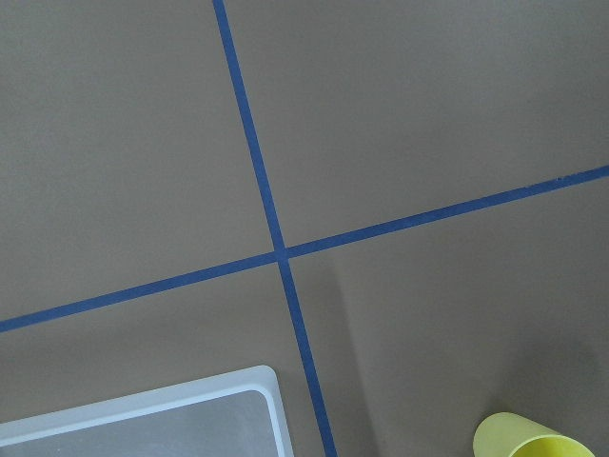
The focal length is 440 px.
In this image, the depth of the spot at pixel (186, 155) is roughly 41 cm.
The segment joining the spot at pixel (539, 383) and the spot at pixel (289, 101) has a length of 34 cm.
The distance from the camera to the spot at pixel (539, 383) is 39 cm.
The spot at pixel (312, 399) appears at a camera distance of 40 cm.
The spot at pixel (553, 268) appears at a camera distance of 40 cm.
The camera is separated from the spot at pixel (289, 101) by 41 cm.
